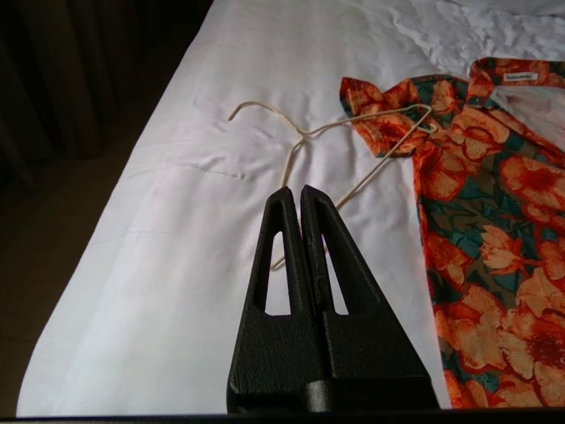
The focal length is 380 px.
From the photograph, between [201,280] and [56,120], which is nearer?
[201,280]

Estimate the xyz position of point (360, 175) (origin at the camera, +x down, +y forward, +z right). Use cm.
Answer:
(-4.7, 49.9, 9.9)

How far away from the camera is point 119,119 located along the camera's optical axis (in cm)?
139.4

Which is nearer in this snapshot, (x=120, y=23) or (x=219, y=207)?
(x=219, y=207)

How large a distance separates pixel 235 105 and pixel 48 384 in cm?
40.9

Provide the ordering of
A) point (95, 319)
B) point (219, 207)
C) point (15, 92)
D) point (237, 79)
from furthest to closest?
point (15, 92)
point (237, 79)
point (219, 207)
point (95, 319)

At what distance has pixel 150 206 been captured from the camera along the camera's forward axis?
1.283ft

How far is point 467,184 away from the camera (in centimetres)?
51.0

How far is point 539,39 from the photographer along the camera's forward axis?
86.5cm

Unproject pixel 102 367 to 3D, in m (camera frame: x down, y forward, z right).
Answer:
(0.117, 0.276, -0.136)

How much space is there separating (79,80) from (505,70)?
1044 millimetres

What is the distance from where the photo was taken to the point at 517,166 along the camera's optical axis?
541 millimetres

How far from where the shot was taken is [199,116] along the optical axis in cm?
51.4

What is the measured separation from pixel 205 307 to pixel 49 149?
1.07 metres

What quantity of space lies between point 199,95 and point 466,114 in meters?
0.42

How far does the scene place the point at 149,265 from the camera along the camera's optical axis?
34.4 centimetres

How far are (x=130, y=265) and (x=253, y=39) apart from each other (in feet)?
1.71

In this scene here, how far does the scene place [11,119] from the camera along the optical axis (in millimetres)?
960

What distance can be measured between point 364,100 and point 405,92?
0.300ft

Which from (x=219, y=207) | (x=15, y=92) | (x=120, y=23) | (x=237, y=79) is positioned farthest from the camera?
(x=120, y=23)

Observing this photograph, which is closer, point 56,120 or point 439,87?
point 439,87

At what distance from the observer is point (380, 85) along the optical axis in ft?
2.17

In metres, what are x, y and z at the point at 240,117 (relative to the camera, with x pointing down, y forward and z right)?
(-0.132, 0.532, -0.060)
